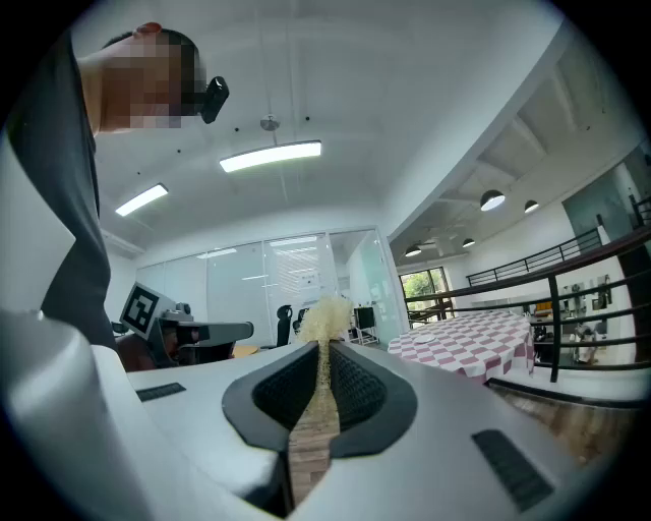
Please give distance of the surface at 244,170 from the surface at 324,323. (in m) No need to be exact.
Approximately 3.10 m.
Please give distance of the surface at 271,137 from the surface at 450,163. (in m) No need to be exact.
Approximately 2.36 m.
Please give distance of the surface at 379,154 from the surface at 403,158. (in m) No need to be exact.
Approximately 0.69 m.
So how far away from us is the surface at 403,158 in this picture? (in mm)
I'd say 1774 mm.
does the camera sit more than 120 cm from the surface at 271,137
yep
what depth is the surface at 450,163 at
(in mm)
Maybe 1102 mm.
